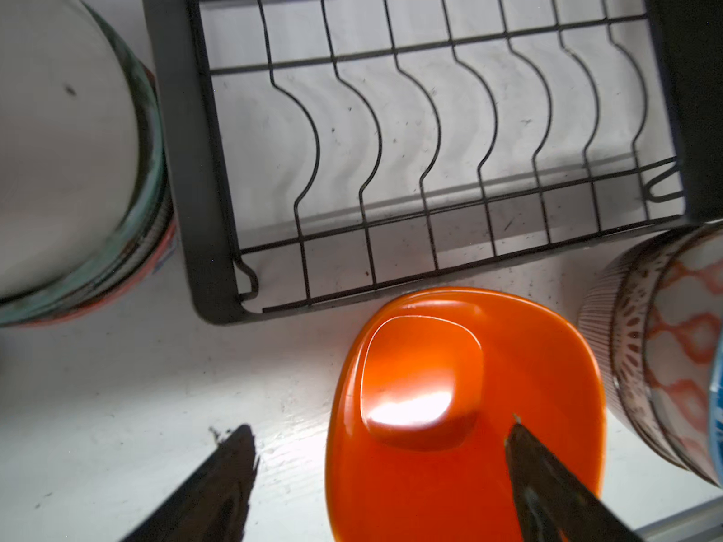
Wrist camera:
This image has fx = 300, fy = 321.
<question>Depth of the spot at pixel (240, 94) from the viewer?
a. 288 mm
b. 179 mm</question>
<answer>b</answer>
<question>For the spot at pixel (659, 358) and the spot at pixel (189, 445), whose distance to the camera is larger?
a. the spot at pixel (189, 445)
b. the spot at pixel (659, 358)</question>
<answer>a</answer>
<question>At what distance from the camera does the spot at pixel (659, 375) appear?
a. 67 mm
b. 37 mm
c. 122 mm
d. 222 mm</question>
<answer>c</answer>
